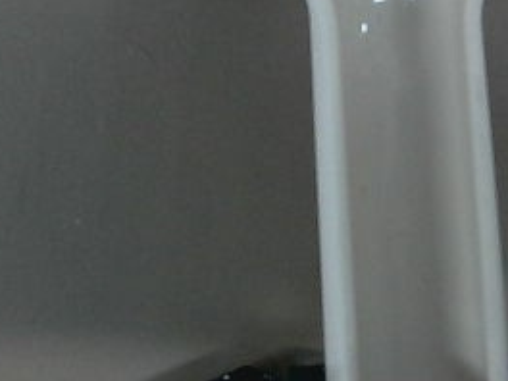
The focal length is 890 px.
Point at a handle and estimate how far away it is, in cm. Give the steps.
Pixel: (414, 318)
Endpoints: (321, 260), (498, 254)
Span in pixels = √((498 - 321)² + (260 - 254)²) = 177 px
True span ≈ 2.8 cm
Depth = focal length · true span / span in pixels = 890 · 2.8 / 177 = 14.1 cm
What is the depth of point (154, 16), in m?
0.24
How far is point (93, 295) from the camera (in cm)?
24.5
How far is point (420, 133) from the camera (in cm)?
15.0
